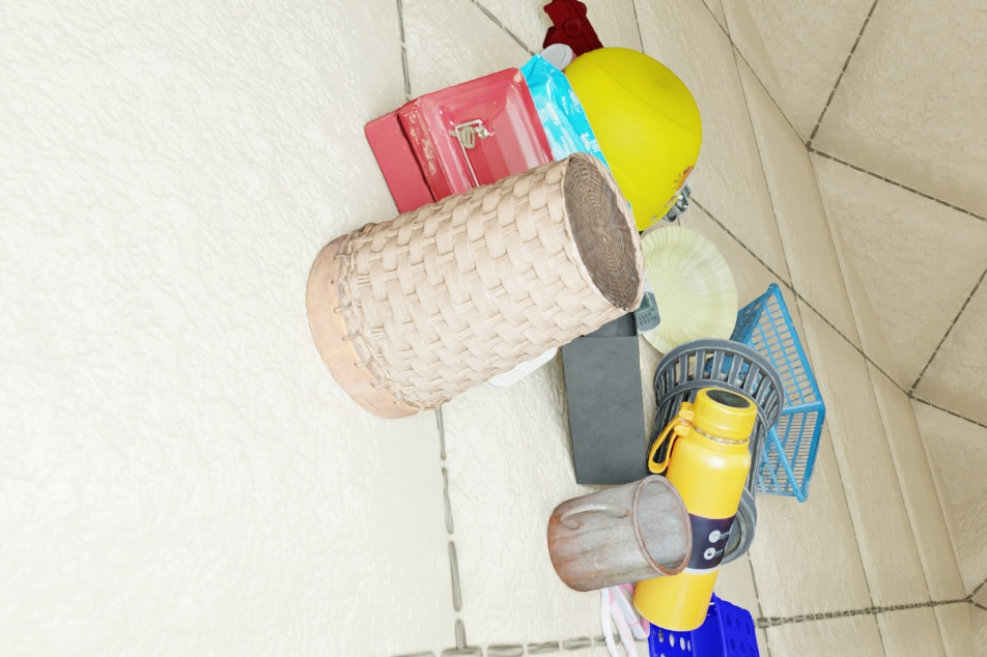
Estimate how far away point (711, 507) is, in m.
0.890
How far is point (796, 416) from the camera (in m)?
1.488
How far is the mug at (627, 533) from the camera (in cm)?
86.6
